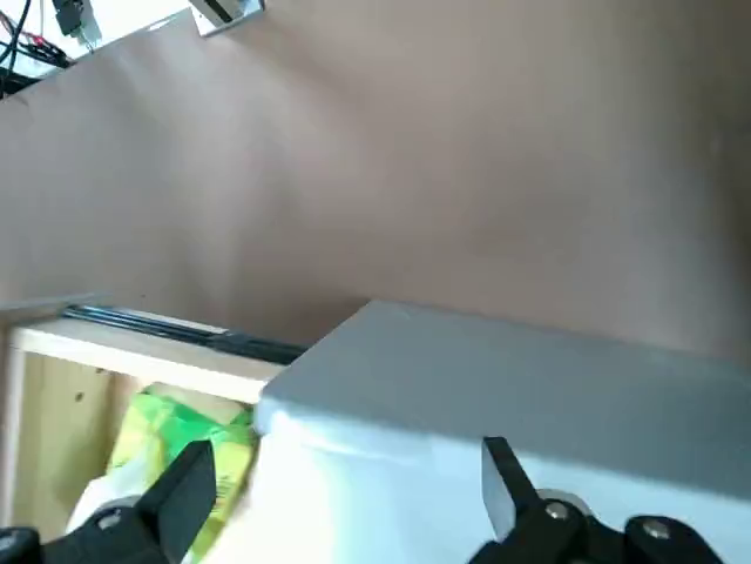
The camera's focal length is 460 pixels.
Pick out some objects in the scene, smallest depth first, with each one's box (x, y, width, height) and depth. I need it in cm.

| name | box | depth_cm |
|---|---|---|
| green yellow plastic bag | [108, 385, 150, 178] | 31.9 |
| wooden drawer | [0, 303, 284, 239] | 34.6 |

